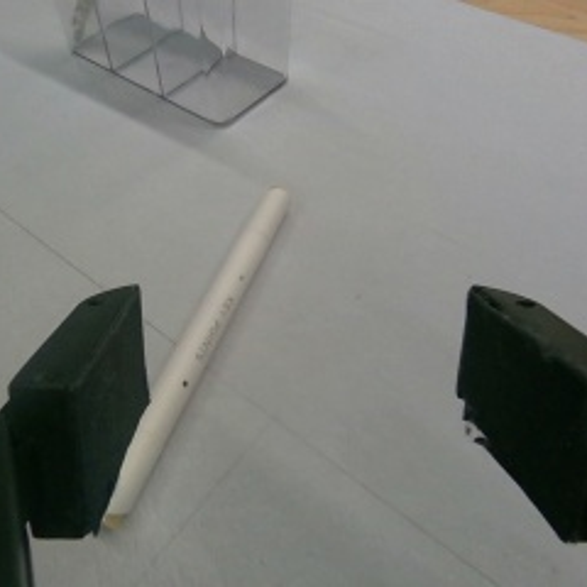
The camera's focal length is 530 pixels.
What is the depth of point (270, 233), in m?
0.219
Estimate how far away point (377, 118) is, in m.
0.273
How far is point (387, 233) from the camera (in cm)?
22.8
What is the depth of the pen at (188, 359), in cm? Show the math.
Real size ≈ 14.3 cm
Endpoints: (103, 523), (278, 190)
Apparent size = √((278 − 103)² + (523 − 190)²) = 376 px
Distance = focal length × real size / apparent size = 530 × 14.3 / 376 = 20.2 cm
